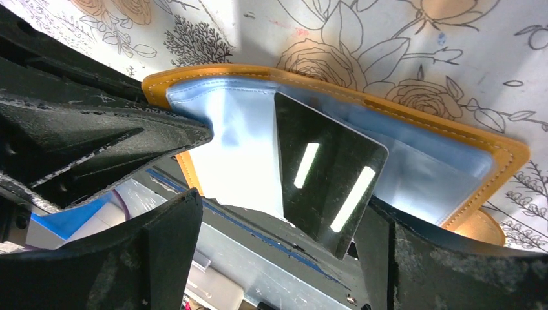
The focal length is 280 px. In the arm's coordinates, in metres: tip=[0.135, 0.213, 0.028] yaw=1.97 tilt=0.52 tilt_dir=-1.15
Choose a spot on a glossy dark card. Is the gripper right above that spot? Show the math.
Glossy dark card: pixel (331, 158)
Where the gripper would land: (279, 186)
Offset right in the image ≈ 0.025 m
Offset up in the image ≈ 0.037 m
Image right, in the arm's axes = (cos(yaw), sin(yaw)) = (cos(1.97), sin(1.97)) = (-0.389, 0.921)
Image up, in the arm's axes = (-sin(yaw), cos(yaw)) = (-0.921, -0.389)
Move = offset right × image right + offset up × image up = 0.025 × (-0.389, 0.921) + 0.037 × (-0.921, -0.389) = (-0.044, 0.009) m
Goal = tip + move = (0.135, 0.213) + (-0.044, 0.009) = (0.091, 0.222) m
Length of the move = √((-0.044)² + 0.009²) = 0.045 m
Lined up (within 0.02 m)? 0.045 ≥ 0.02, so no
